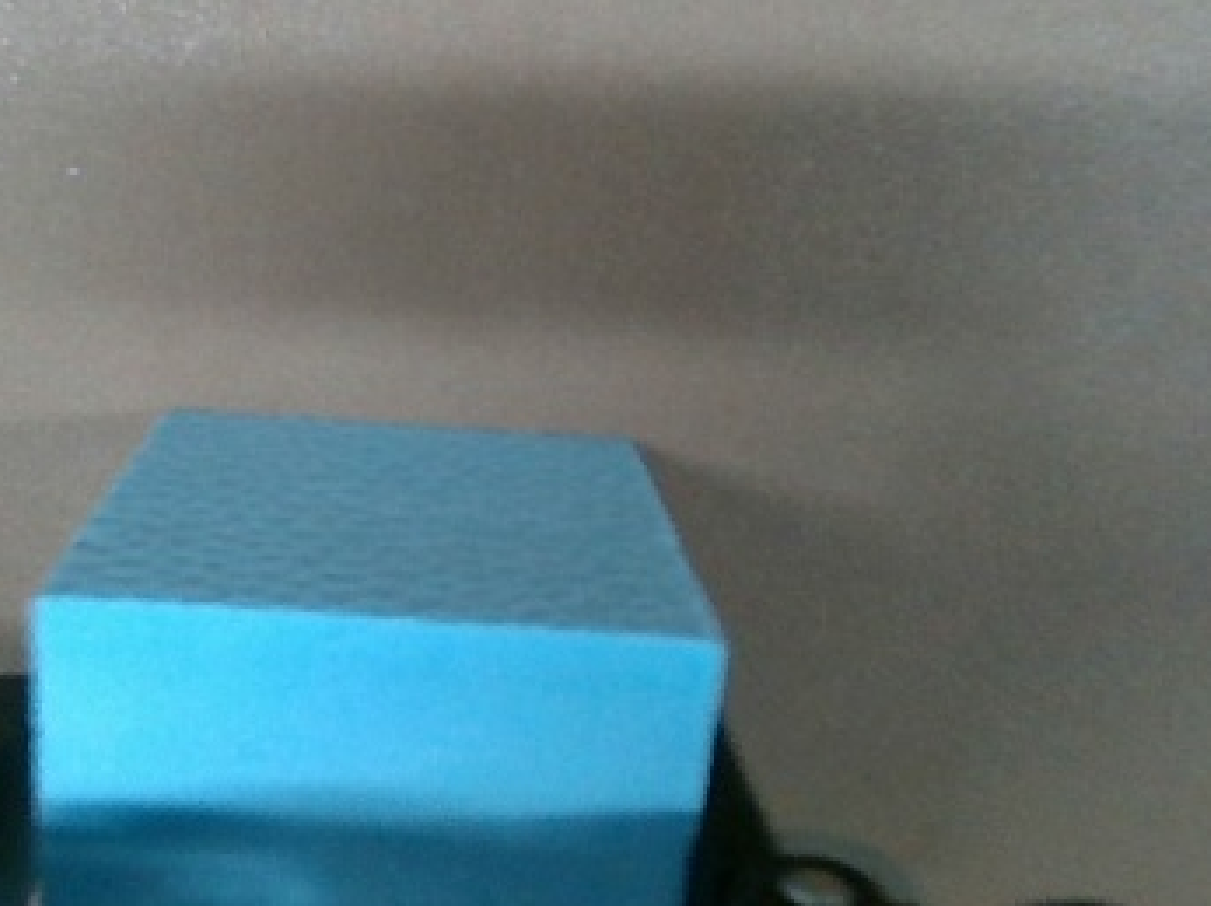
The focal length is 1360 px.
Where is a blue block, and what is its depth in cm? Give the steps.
Location: (379, 683)
Edge pixels: (36, 759), (708, 759)
Apparent size = 708 - 36 = 672 px
Physical size ≈ 5.8 cm
Depth = focal length * physical size / apparent size = 1360 * 5.8 / 672 = 11.7 cm
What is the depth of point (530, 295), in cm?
16.7
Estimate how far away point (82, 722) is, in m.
0.114
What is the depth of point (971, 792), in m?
0.176
